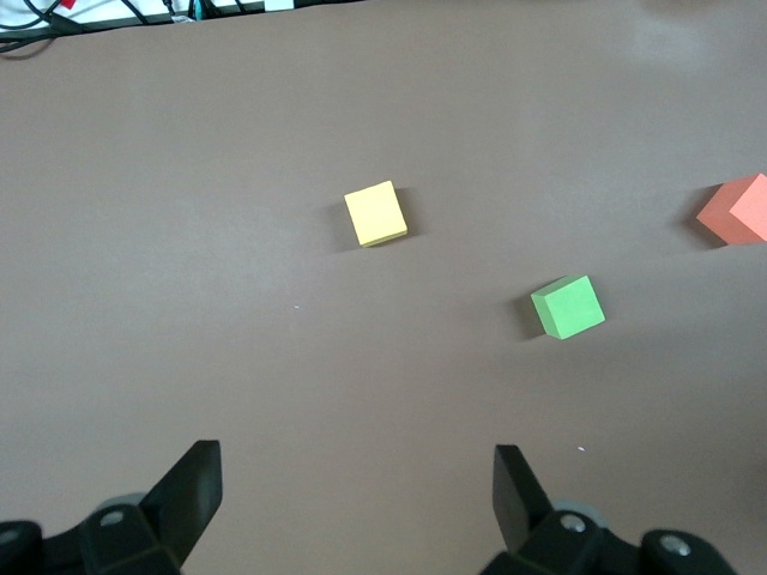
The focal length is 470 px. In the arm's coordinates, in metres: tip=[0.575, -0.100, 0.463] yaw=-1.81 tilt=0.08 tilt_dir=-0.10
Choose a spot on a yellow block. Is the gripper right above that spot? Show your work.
Yellow block: at (374, 206)
Spot straight below the gripper: (384, 334)
Error right in the picture: about -0.007 m
Error up in the picture: about 0.162 m
Picture right, in the arm's axes = (cos(yaw), sin(yaw)) = (cos(-1.81), sin(-1.81)) = (-0.237, -0.972)
Picture up, in the arm's axes = (-sin(yaw), cos(yaw)) = (0.972, -0.237)
Move = error right * picture right + error up * picture up = -0.007 * (-0.237, -0.972) + 0.162 * (0.972, -0.237) = (0.159, -0.032) m
New position = tip + move = (0.575, -0.100) + (0.159, -0.032) = (0.734, -0.132) m
Distance to move = sqrt(0.159^2 + (-0.032)^2) = 0.162 m
Lined up (within 0.02 m)? 0.162 >= 0.02, so no
